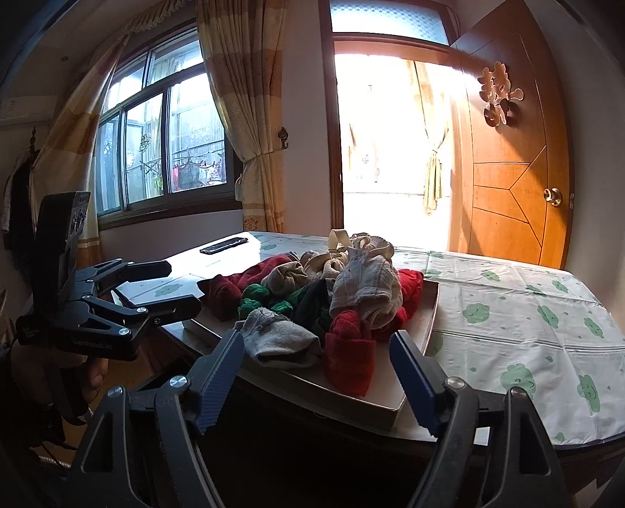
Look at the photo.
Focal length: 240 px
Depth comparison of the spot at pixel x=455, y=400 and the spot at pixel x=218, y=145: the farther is the spot at pixel x=218, y=145.
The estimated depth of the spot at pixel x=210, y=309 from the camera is 12.3 inches.
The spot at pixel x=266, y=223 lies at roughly 49.5 inches from the camera.
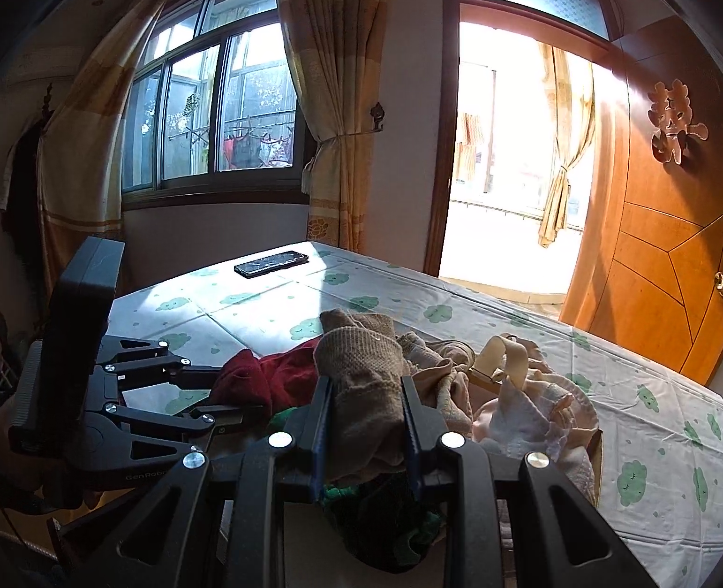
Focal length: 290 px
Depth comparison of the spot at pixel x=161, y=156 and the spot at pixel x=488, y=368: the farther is the spot at pixel x=161, y=156.
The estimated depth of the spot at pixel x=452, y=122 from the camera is 37.4 inches.
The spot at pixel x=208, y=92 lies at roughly 48.3 inches from the camera.
